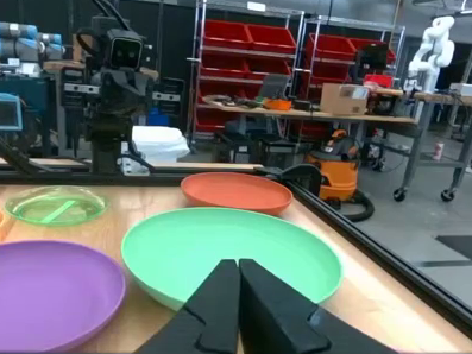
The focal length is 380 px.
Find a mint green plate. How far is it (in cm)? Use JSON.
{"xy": [176, 245], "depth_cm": 49.1}
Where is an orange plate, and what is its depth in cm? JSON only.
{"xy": [215, 189], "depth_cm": 72.4}
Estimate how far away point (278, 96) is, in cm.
325.2
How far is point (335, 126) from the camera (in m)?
3.358
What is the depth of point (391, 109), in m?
3.437
